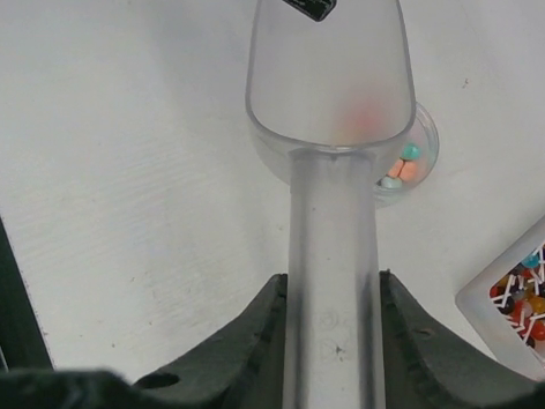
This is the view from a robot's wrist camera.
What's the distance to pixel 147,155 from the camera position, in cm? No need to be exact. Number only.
41

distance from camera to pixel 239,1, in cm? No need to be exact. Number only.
46

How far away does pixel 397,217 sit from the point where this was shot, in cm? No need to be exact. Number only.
42

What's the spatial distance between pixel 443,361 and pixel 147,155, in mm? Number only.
362

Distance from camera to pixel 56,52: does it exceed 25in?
no

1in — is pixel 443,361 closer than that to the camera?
no

